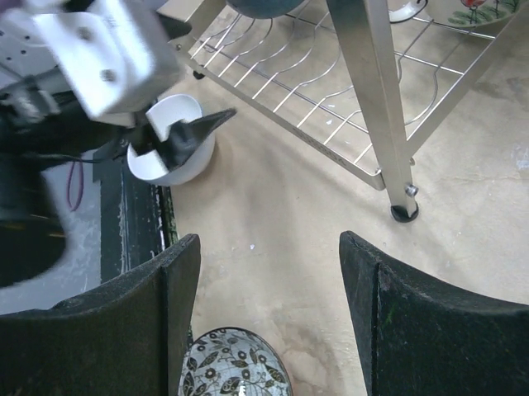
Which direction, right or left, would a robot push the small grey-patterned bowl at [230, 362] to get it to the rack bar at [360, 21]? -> right
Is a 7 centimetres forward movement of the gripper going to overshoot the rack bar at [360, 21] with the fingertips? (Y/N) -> Y
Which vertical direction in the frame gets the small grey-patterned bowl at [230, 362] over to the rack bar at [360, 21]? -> up
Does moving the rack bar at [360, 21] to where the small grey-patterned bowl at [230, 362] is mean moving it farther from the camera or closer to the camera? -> farther
